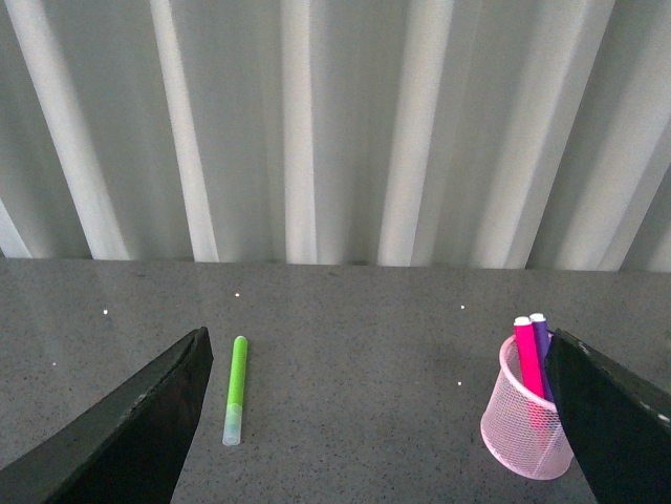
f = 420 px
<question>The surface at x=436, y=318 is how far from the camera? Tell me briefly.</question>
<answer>Close to 561 mm.</answer>
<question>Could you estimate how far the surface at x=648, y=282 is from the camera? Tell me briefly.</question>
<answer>Around 663 mm.</answer>
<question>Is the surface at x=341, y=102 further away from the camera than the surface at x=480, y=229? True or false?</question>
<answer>False.</answer>
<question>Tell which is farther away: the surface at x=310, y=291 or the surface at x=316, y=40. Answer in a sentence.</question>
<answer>The more distant is the surface at x=310, y=291.</answer>
